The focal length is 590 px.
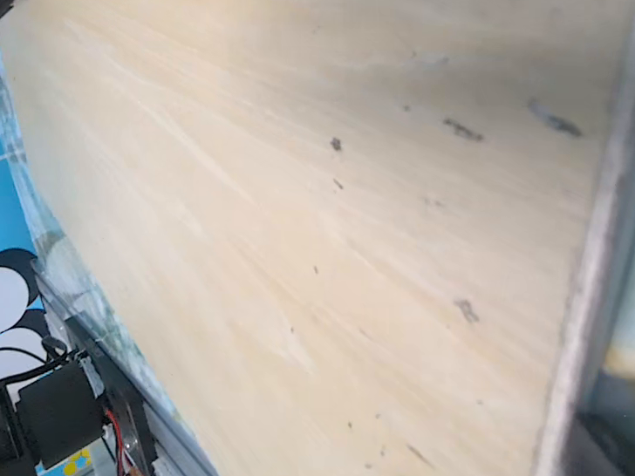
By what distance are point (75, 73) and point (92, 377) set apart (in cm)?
30.9

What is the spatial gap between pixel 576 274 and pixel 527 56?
0.030 metres

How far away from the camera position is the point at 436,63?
3.79 inches

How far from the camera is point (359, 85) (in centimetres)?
11.3

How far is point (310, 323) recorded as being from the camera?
166mm

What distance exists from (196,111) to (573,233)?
4.62 inches

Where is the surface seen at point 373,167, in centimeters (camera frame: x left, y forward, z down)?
(-1.1, 11.9, -1.4)

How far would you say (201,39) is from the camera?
157 mm

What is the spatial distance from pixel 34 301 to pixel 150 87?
63.3cm

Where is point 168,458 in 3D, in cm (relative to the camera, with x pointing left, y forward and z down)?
(9.6, 39.3, 12.6)

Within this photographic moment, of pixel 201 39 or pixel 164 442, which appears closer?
pixel 201 39

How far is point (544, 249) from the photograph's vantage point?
95 mm

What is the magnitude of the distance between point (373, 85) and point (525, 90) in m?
0.031

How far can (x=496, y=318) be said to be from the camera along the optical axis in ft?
0.356

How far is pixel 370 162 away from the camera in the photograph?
12.0cm

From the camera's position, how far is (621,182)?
0.265 feet

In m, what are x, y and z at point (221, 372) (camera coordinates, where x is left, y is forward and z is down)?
(0.038, 0.235, 0.046)

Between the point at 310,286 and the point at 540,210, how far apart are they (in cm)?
7.6

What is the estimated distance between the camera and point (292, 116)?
136mm
